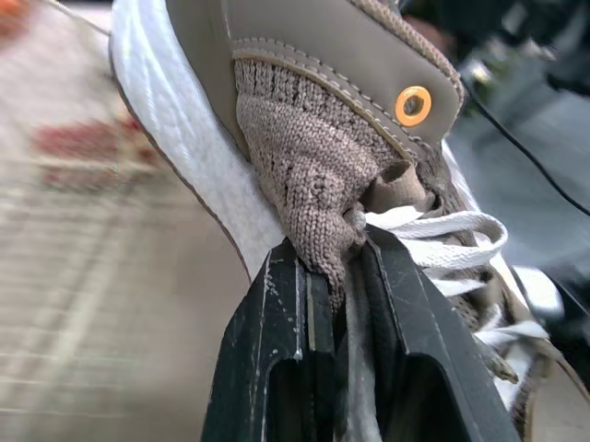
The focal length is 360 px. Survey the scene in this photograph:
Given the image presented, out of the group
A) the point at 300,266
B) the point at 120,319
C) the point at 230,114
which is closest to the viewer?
the point at 300,266

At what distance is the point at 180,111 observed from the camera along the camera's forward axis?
0.11m

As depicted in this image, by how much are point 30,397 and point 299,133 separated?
0.703 ft

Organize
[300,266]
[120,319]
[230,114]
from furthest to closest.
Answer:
[120,319], [230,114], [300,266]

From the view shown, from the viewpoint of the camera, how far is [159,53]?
4.41 inches

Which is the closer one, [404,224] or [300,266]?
[300,266]

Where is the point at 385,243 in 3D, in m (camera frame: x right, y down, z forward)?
(0.018, 0.006, 0.077)

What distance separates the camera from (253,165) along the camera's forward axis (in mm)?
96

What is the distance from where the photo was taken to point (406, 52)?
3.04 inches

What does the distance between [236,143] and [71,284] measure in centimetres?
19.8

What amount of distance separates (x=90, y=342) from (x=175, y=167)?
156 mm

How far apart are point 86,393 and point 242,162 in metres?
0.18

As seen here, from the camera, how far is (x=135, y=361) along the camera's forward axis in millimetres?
208

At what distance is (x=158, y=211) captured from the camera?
0.938ft

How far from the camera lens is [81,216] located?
275mm

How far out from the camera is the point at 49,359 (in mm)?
202

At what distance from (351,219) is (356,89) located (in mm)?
28

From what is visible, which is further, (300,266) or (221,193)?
(221,193)

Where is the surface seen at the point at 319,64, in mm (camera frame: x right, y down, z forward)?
(4, -32, 77)

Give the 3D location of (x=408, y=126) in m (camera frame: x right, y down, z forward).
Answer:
(0.025, -0.021, 0.085)

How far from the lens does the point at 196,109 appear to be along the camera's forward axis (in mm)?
109

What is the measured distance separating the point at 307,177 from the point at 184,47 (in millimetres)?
63

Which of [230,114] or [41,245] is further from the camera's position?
[41,245]
